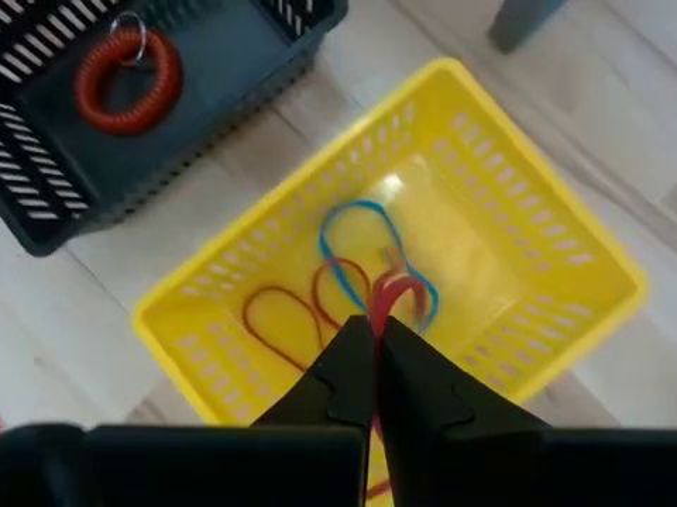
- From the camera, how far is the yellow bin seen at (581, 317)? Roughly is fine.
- 172 mm
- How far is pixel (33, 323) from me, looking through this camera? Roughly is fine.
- 224 mm
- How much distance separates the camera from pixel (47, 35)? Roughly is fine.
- 213 mm
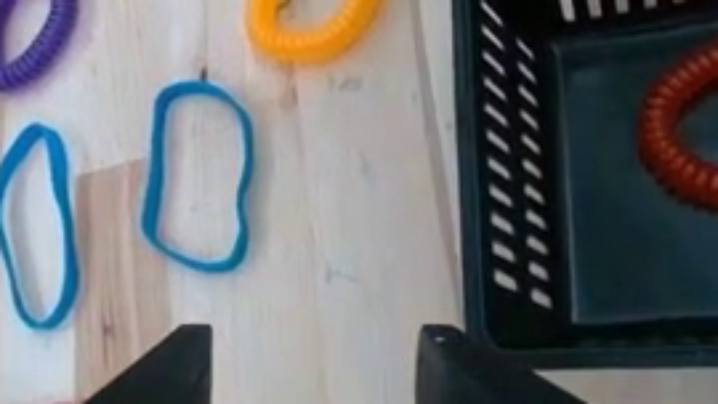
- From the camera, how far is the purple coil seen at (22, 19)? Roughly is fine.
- 335 mm
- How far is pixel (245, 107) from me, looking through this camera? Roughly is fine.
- 290 mm
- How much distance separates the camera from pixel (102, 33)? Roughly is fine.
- 319 mm
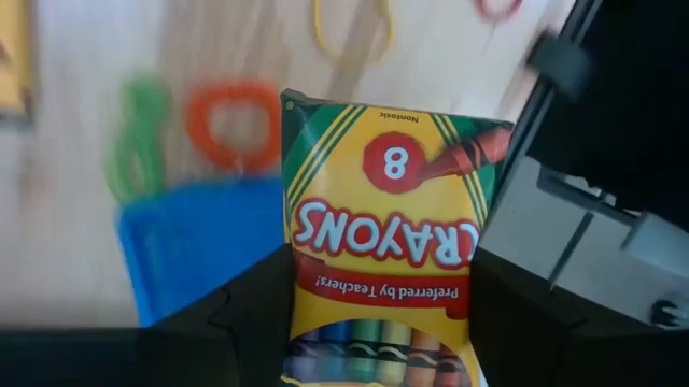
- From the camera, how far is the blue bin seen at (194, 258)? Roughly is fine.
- 216 mm
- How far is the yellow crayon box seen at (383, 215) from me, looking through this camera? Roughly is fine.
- 90 mm
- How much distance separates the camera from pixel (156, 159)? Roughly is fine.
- 187 mm
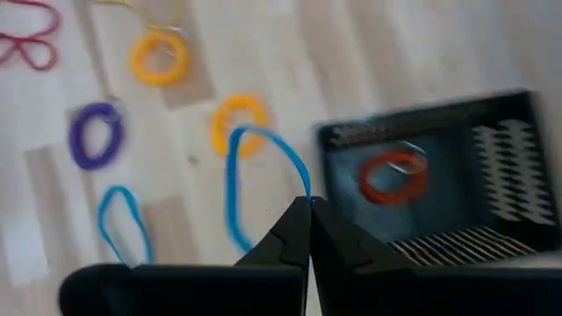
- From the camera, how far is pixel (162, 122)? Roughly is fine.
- 251 mm
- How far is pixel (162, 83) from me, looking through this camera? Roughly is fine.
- 251 mm
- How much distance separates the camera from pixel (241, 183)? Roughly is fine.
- 246 mm
